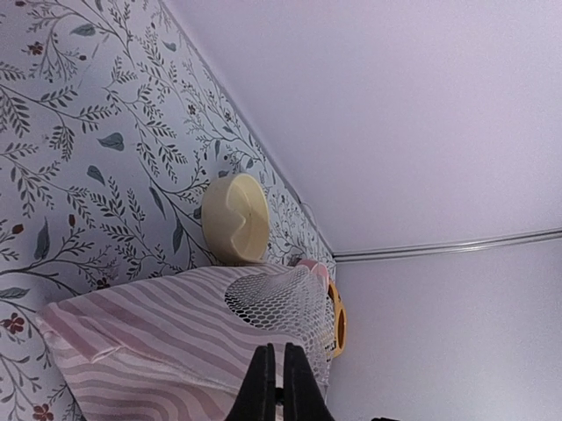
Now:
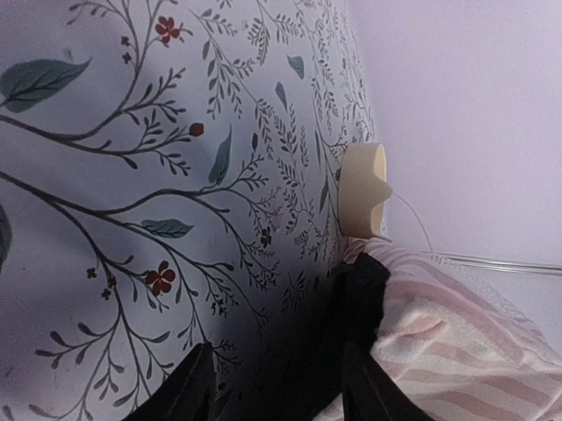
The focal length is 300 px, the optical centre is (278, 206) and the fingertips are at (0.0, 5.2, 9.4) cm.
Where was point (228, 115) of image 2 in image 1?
[42, 210]
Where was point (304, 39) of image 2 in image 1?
[120, 115]
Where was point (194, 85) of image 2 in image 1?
[10, 201]
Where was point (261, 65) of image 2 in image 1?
[67, 161]
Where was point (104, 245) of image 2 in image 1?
out of view
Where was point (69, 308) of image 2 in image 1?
out of view
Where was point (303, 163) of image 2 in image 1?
[137, 219]
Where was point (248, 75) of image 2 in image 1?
[55, 175]
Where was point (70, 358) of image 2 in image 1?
out of view
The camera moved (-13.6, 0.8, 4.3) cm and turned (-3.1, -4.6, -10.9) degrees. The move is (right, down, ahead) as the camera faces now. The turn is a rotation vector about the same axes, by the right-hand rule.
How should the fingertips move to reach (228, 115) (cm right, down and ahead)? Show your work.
Match in image 1: (42, 210)
Lens distortion: too large to triangulate
Depth by eye ≈ 15.0 cm
Right of the camera ≈ -2.6 cm
Down from the camera ≈ -4.8 cm
Offset = (right, down, depth) - fingertips = (-2.6, -4.8, 15.0) - (0.0, 5.2, 9.4) = (-2.6, -10.0, 5.6) cm
Would closing now pinch that exact spot? no
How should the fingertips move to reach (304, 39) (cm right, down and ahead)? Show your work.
Match in image 1: (120, 115)
Lens distortion: too large to triangulate
Depth by eye ≈ 22.3 cm
Right of the camera ≈ 2.2 cm
Down from the camera ≈ -13.9 cm
Offset = (right, down, depth) - fingertips = (2.2, -13.9, 22.3) - (0.0, 5.2, 9.4) = (2.2, -19.1, 12.9) cm
Would closing now pinch that exact spot? no
